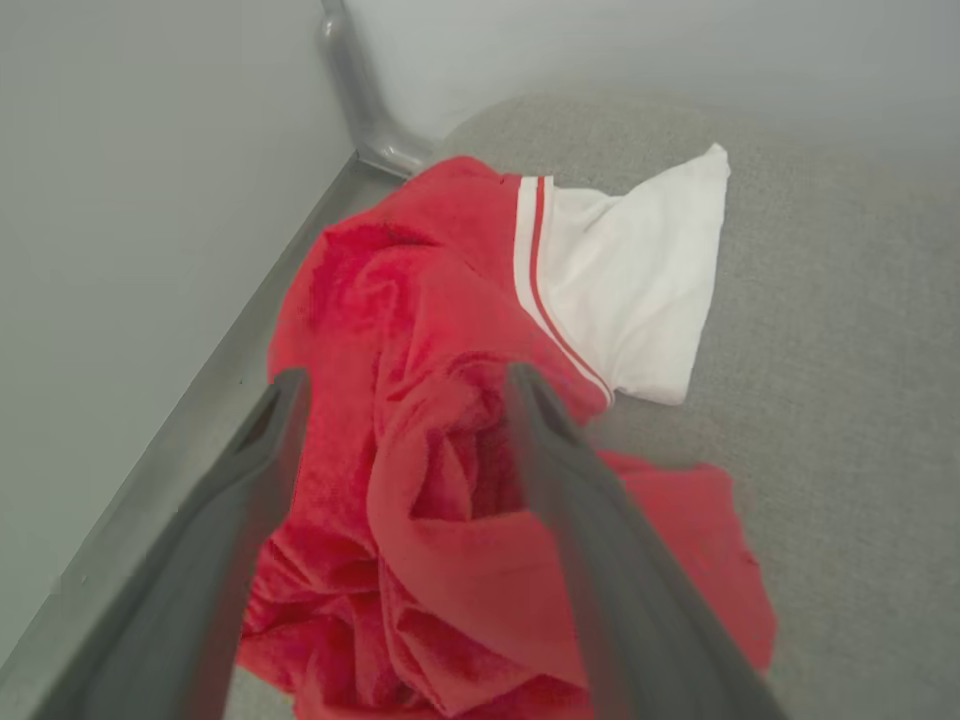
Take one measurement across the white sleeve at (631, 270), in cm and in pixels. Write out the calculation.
True span ≈ 9.7 cm
Opposite edges: (514, 259), (714, 278)
Apparent span = sqrt((714 - 514)^2 + (278 - 259)^2) = 201 px
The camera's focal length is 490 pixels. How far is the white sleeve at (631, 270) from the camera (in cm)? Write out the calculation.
Distance = focal length * true span / apparent span = 490 * 9.7 / 201 = 23.6 cm
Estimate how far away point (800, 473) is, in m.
0.190
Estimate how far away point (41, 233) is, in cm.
34.1
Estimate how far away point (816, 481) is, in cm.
18.8
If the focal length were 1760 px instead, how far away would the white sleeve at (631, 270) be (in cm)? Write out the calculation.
Distance = focal length * true span / apparent span = 1760 * 9.7 / 201 = 84.9 cm
